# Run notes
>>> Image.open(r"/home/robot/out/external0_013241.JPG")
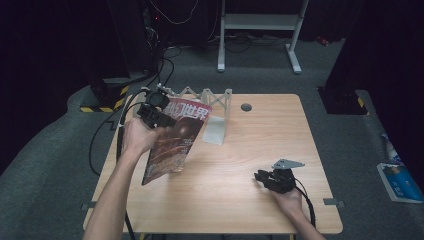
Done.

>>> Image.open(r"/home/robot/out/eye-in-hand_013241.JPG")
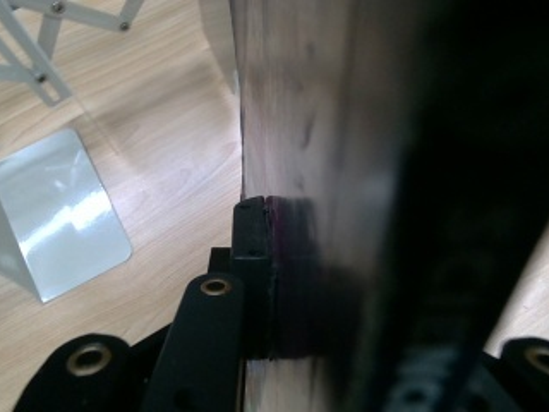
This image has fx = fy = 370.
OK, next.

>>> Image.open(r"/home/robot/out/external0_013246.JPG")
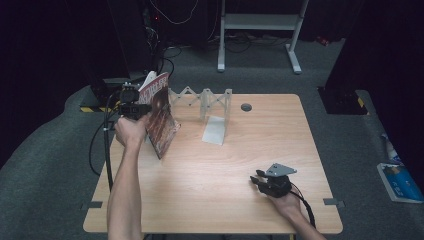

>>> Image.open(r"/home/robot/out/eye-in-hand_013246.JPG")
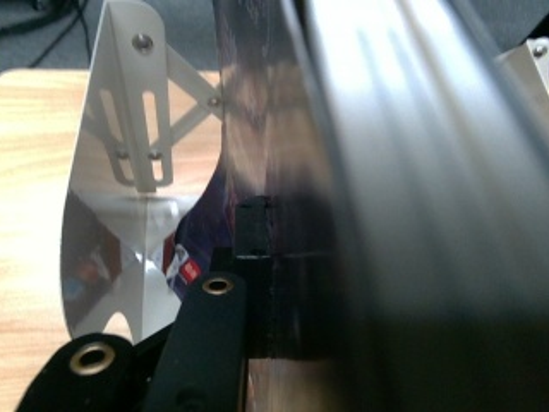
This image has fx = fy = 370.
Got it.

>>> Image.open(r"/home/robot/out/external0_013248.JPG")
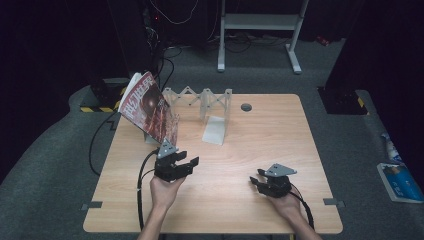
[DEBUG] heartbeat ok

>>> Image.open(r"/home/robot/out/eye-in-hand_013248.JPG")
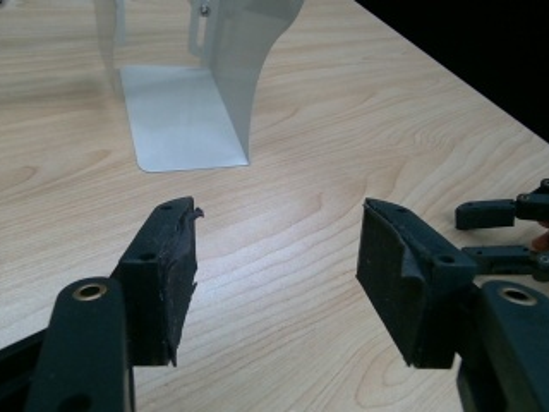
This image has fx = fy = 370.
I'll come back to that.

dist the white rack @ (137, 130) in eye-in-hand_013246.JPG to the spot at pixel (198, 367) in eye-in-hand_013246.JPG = 19.0 cm
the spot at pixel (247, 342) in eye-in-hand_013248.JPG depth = 20.5 cm
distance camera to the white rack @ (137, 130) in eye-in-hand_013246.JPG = 22.2 cm
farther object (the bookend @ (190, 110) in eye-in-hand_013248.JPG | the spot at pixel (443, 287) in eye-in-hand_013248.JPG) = the bookend @ (190, 110) in eye-in-hand_013248.JPG
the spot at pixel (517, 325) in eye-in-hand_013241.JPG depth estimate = 33.1 cm
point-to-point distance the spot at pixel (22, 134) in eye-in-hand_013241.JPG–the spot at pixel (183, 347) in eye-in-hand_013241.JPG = 34.8 cm
